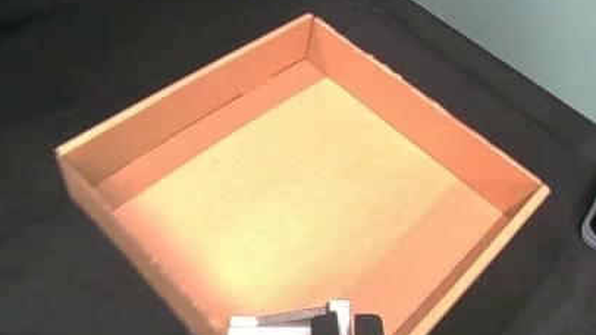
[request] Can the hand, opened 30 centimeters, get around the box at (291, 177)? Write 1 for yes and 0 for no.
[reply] 1
